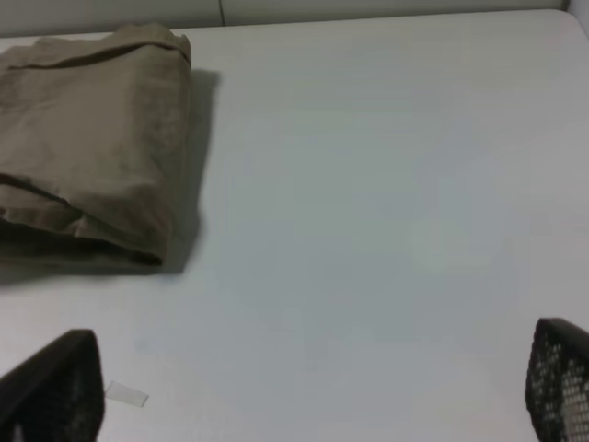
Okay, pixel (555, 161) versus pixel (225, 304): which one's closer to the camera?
Pixel (225, 304).
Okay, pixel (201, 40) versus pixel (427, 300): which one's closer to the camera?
Pixel (427, 300).
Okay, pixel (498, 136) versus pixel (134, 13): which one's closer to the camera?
Pixel (498, 136).
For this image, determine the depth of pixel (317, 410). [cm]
Around 37 centimetres.
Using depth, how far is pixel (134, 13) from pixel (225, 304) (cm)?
My estimate is 40 centimetres.
